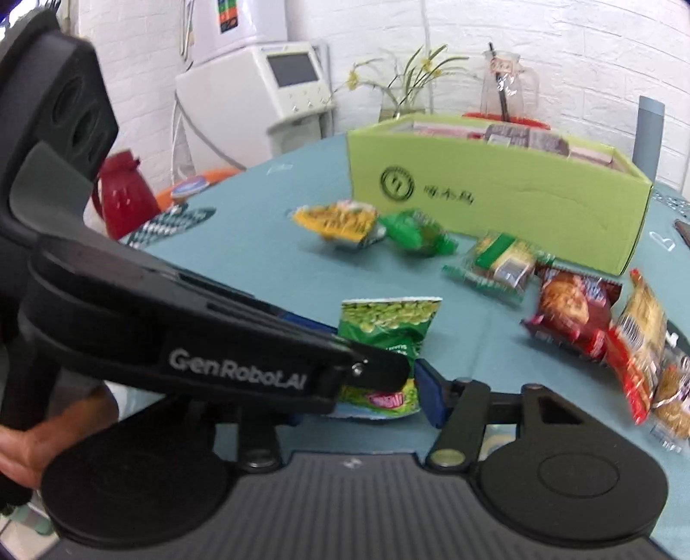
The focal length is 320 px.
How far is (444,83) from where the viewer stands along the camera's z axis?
632 millimetres

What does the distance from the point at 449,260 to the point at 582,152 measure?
237 millimetres

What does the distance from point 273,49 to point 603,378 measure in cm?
85.3

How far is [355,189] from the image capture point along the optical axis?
0.314 metres

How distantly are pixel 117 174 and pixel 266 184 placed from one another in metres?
0.317

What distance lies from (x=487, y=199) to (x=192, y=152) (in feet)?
3.215

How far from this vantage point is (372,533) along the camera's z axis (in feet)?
0.122

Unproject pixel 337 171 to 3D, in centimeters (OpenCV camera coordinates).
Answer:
(-2.8, -17.6, 47.0)

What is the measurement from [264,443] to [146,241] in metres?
0.395

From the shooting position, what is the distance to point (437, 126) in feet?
1.214

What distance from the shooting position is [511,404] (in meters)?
0.082

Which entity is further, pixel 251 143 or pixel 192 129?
pixel 192 129

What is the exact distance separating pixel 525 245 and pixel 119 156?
0.657 meters

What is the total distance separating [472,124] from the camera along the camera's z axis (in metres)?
0.346

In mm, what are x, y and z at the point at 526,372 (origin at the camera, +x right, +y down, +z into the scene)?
(95, 49, 158)

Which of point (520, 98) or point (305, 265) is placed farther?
point (520, 98)

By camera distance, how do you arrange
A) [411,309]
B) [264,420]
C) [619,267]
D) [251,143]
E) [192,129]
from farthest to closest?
[192,129], [251,143], [619,267], [411,309], [264,420]

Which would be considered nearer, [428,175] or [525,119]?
[428,175]

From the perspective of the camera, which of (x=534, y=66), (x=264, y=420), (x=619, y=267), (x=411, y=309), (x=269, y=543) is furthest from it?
(x=534, y=66)

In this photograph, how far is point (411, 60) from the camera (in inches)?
23.82

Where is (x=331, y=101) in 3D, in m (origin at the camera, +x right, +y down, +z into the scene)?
(-0.069, -0.510, 0.779)

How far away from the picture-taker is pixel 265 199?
0.407m

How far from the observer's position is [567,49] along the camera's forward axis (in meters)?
0.425
